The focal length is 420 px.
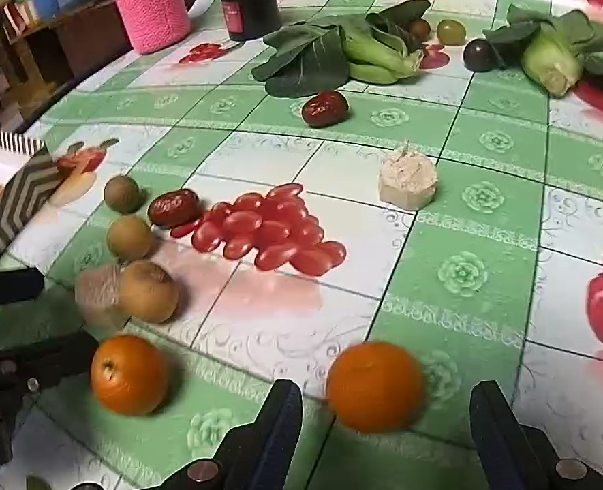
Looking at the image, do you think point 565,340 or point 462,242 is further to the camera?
point 462,242

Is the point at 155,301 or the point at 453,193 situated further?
the point at 453,193

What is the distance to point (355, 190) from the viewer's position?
0.680ft

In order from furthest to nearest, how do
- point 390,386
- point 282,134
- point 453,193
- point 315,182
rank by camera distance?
point 282,134, point 315,182, point 453,193, point 390,386

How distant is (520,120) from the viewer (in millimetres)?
228

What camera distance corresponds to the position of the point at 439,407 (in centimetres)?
12.9

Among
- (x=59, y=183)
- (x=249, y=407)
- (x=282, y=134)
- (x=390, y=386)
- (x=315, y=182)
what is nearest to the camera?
(x=390, y=386)

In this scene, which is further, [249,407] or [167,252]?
[167,252]

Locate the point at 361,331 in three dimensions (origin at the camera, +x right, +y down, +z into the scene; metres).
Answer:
(0.022, 0.033, 0.155)

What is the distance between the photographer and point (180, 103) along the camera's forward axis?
320 millimetres

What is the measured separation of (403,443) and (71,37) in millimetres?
1780

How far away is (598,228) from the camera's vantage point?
0.537 ft

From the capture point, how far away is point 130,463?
136 mm

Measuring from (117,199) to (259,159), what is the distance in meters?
0.086

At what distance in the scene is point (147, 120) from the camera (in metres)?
0.314

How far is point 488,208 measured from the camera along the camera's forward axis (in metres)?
0.183

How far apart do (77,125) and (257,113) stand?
0.680 feet

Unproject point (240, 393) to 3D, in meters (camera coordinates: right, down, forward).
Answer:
(-0.024, 0.054, 0.148)

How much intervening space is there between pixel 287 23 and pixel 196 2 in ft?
0.738

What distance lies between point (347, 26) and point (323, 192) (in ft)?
0.547

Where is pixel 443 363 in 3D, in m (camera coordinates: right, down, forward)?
(0.050, 0.042, 0.139)

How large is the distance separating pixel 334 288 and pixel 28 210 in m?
0.241

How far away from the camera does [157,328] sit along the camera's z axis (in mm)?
175
